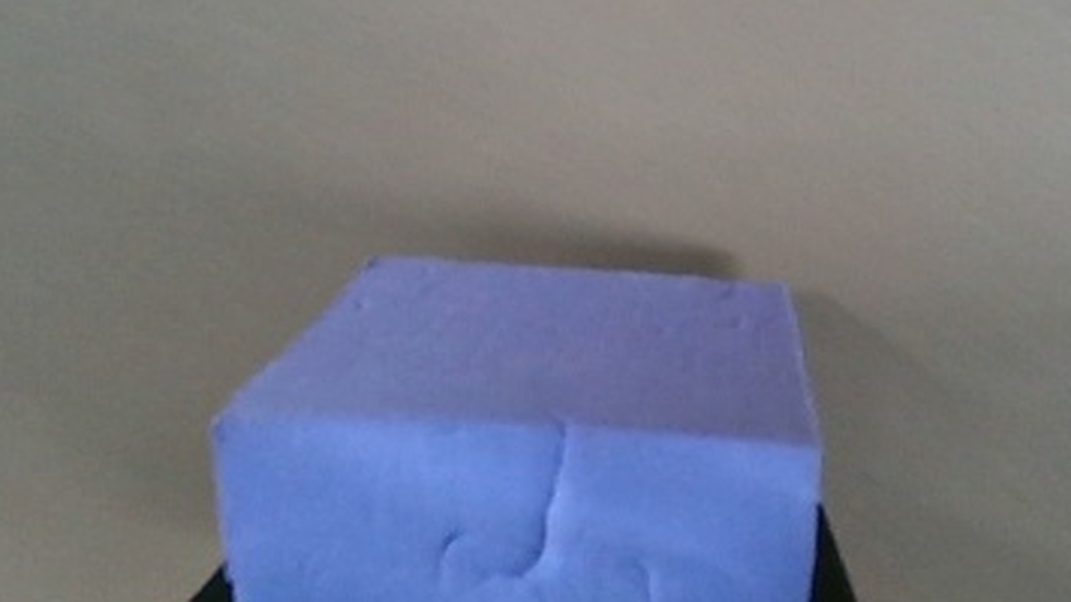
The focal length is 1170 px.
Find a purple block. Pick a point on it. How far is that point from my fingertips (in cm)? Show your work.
Where the fingertips would meet: at (546, 589), depth ≈ 16.4 cm
Purple block: at (521, 489), depth ≈ 11.4 cm
Ahead = object depth - fingertip depth = 11.4 - 16.4 = -5.0 cm
Right of the fingertips ≈ 0.1 cm
Down from the fingertips ≈ -2.9 cm
Straight-line distance = sqrt(ahead^2 + right^2 + down^2) = sqrt((-5.0)^2 + 0.1^2 + (-2.9)^2) = 5.8 cm
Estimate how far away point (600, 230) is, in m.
0.183
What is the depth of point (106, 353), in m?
0.195
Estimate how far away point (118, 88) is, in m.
0.188
